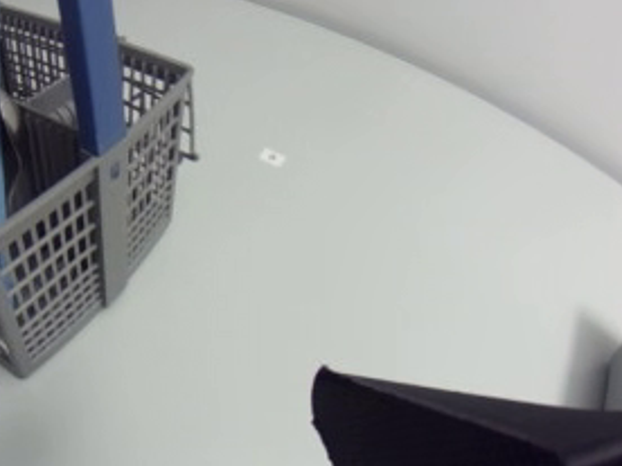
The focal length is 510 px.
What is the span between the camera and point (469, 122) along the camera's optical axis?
0.522 metres

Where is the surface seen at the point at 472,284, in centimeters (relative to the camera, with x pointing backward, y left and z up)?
(-36.7, -12.1, -3.6)

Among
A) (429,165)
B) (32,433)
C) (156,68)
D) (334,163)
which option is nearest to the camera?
(32,433)

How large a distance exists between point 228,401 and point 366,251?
14.9 cm

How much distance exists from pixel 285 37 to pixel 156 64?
12.84 inches

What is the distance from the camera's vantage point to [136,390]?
0.247 metres

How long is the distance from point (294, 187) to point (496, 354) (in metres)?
0.189

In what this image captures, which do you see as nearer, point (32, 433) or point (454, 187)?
point (32, 433)

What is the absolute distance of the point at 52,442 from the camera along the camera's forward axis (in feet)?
0.704

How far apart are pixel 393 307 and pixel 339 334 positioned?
47mm

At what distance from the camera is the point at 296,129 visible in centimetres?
43.1

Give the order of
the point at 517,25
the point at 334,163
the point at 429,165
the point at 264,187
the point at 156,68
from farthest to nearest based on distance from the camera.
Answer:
the point at 517,25 > the point at 429,165 > the point at 334,163 > the point at 264,187 > the point at 156,68

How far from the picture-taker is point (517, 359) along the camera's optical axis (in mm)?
333

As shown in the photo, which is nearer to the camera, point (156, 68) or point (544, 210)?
point (156, 68)

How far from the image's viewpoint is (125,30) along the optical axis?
48.5cm

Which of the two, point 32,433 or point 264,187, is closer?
point 32,433

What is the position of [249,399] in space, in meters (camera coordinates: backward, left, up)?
(-0.263, 0.030, -0.089)

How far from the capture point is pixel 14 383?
22.6 cm

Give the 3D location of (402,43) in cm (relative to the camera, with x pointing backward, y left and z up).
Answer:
(-58.8, -12.1, 22.4)

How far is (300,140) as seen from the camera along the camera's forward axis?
421 millimetres

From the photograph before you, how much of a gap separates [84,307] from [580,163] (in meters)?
0.551

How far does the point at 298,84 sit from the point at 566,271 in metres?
0.300

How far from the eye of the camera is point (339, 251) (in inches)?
13.84
